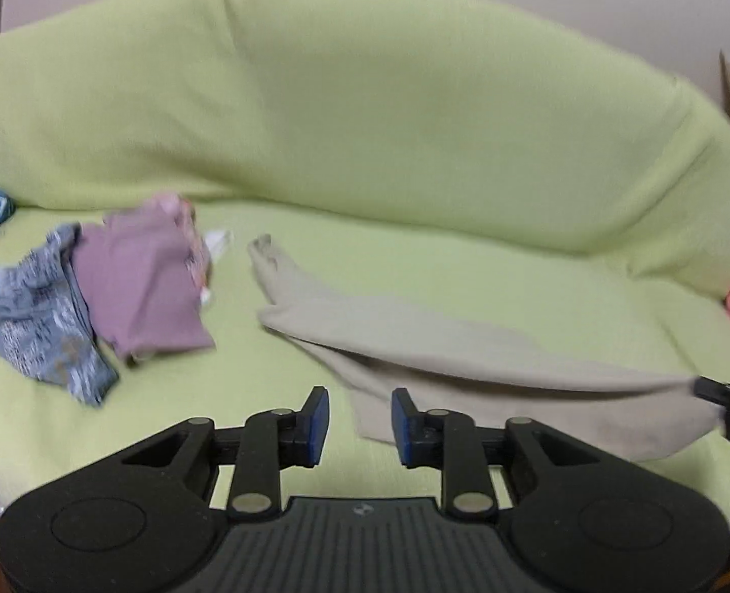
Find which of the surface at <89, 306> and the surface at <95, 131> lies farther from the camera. The surface at <95, 131> lies farther out.
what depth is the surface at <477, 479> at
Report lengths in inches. I'd say 2.6 in.
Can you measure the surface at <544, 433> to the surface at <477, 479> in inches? I'd say 1.2 in.
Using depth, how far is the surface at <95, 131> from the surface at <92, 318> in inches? It comes to 15.4 in.
